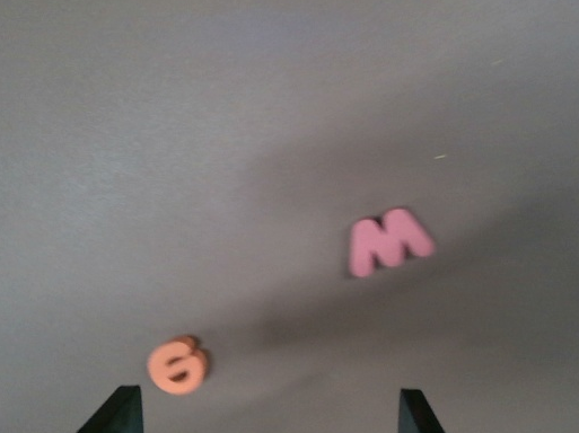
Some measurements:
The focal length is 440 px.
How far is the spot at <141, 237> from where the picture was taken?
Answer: About 202 millimetres from the camera.
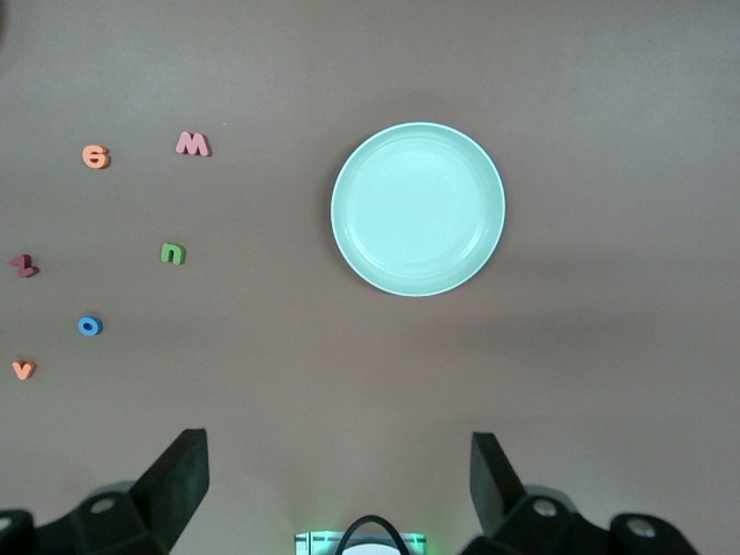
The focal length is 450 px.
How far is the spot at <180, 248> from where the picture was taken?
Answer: About 541 millimetres from the camera.
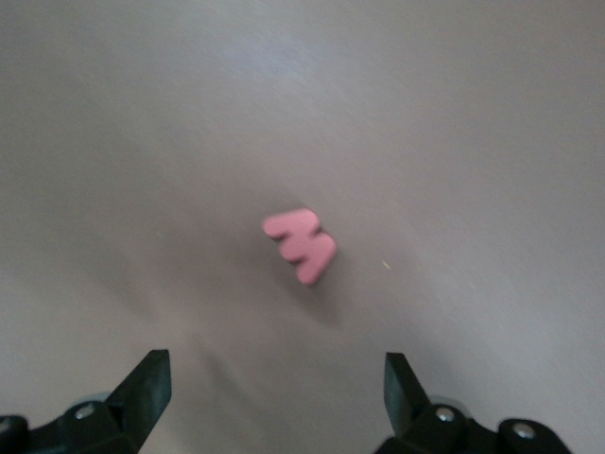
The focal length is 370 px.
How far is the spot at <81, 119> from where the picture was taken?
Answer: About 173 millimetres from the camera.
